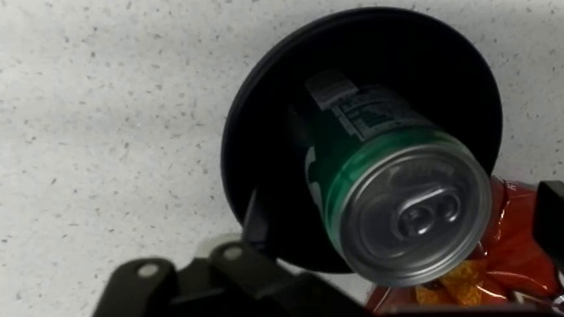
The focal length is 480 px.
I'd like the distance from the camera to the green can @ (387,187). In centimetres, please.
14.9 cm

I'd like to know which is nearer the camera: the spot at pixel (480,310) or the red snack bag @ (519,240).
the spot at pixel (480,310)

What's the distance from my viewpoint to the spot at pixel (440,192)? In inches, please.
6.0 in

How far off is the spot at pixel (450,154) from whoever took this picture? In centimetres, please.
14.8 cm

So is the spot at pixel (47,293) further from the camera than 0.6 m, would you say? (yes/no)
no

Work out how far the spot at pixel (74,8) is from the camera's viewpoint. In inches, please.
8.6 in

